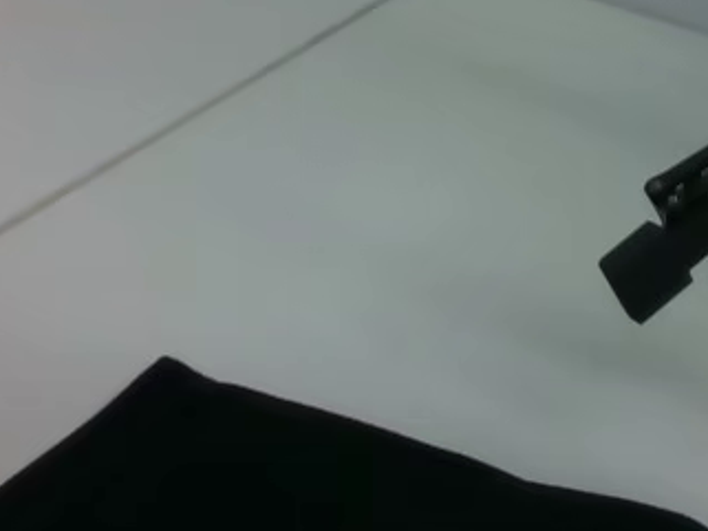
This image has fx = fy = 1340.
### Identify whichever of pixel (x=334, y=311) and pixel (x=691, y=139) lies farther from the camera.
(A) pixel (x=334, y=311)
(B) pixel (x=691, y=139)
B

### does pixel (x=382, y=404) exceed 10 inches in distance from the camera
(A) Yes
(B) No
A

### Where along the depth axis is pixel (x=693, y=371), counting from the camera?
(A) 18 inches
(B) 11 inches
A

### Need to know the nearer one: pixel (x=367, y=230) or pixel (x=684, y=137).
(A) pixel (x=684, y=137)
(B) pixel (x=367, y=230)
B

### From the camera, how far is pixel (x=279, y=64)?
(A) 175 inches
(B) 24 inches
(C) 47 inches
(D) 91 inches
B

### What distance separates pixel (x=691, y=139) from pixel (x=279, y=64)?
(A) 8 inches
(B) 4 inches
A

